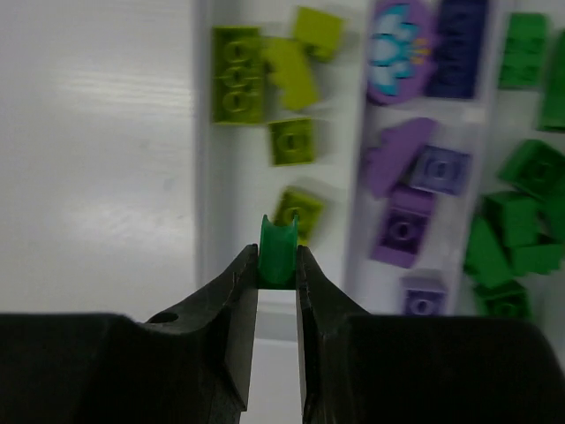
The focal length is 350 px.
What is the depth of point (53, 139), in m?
0.291
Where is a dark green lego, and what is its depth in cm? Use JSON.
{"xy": [526, 35], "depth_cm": 21.7}
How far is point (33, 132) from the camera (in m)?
0.291
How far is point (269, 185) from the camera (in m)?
0.276
